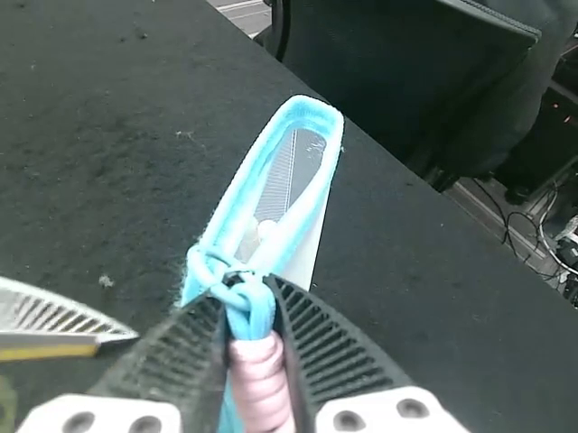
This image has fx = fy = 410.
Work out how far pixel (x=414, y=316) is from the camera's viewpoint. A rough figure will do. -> Depth: 38 cm.
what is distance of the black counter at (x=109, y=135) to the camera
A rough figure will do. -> 41 cm.
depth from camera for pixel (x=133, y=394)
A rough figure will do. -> Roughly 8 cm.
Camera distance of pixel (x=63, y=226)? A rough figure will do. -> The camera is 34 cm from pixel (x=63, y=226).
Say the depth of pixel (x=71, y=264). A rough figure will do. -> It's 33 cm away.
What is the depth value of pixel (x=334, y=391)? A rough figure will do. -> Around 8 cm.
